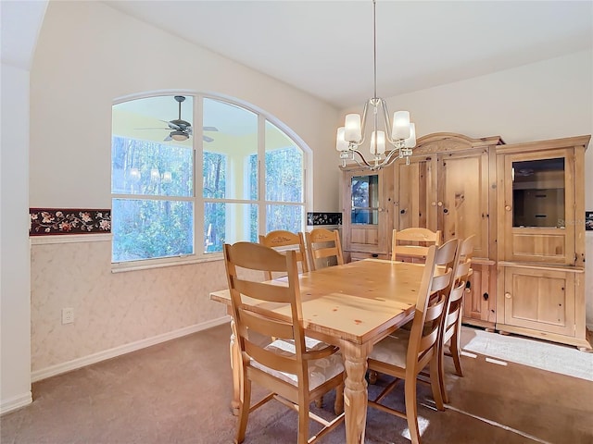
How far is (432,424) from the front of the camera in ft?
5.57

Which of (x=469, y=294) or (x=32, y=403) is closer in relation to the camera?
(x=32, y=403)

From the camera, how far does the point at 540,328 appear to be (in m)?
2.84

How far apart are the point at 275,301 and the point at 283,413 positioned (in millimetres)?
941

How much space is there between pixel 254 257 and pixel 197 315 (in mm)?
2133

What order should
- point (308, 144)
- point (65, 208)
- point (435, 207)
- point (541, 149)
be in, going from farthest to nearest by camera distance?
point (308, 144), point (435, 207), point (541, 149), point (65, 208)

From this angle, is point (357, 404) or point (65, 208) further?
point (65, 208)

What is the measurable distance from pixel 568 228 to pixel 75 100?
13.7 ft

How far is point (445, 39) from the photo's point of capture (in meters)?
2.87

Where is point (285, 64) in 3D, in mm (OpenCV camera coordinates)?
(-116, -1724, 3396)

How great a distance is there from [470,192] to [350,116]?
1.87 m

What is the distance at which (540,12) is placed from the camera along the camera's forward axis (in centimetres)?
248

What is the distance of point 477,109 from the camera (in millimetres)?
3670

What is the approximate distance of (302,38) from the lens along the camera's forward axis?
2879mm

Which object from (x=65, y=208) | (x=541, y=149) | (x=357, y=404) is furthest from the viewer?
(x=541, y=149)

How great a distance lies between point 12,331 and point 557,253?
412 cm

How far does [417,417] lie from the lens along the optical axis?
164 centimetres

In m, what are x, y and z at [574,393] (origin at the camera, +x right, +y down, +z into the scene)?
(1.79, 1.11, 2.01)

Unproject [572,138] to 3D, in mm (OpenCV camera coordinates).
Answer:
(2374, -722, 2682)

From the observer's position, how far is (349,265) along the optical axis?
2627mm

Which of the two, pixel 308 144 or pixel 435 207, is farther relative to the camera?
pixel 308 144

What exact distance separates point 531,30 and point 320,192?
9.13 ft

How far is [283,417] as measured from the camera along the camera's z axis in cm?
175
